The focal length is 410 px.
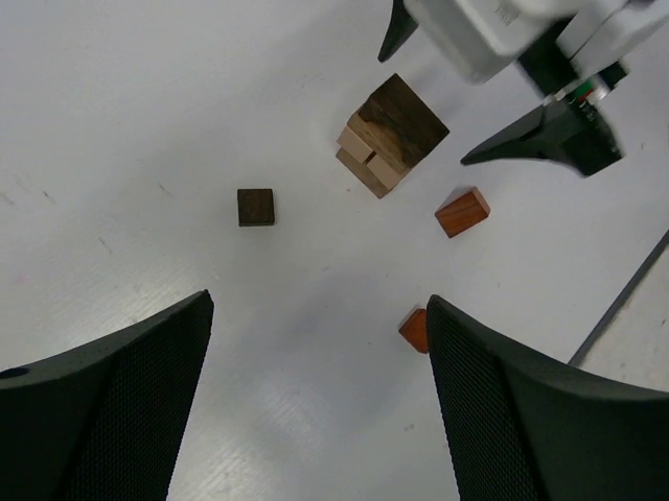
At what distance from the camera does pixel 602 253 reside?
0.45 metres

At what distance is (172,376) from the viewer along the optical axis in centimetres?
11.5

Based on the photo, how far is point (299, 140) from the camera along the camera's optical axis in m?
0.38

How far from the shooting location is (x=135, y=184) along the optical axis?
33.9cm

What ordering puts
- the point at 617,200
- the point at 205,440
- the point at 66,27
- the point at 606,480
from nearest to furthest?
the point at 606,480 < the point at 205,440 < the point at 66,27 < the point at 617,200

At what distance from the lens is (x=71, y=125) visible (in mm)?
334

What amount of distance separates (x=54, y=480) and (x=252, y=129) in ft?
1.11

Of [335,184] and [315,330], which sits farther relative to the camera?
[335,184]

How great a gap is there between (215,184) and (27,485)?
1.021ft

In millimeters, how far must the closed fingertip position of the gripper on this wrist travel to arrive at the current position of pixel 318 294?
215

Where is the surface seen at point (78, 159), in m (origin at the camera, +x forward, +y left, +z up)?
(0.331, 0.208, 0.077)

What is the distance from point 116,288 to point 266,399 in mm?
150

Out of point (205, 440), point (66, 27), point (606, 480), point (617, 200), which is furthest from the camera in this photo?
point (617, 200)

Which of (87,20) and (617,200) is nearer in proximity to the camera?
(87,20)

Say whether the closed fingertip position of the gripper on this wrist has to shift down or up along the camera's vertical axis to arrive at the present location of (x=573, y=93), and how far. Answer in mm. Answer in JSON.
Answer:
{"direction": "up", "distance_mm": 84}

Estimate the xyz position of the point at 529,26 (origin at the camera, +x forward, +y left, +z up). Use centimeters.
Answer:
(12.0, -5.8, 6.7)

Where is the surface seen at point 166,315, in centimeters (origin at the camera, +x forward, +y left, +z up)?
(11.8, 4.8, -1.8)

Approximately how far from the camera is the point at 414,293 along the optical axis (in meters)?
0.39

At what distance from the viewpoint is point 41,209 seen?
319mm

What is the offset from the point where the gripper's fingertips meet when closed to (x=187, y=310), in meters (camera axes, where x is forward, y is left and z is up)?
(-0.024, 0.039, 0.000)

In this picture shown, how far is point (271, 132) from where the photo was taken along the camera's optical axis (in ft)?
1.23

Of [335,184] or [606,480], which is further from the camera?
[335,184]

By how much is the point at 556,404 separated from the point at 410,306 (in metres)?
0.33

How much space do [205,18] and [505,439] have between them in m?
0.42

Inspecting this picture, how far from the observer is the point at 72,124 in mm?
334

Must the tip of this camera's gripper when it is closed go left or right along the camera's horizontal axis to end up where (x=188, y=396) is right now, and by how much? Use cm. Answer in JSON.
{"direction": "left", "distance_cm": 3.9}

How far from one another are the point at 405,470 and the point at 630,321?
29.6 centimetres
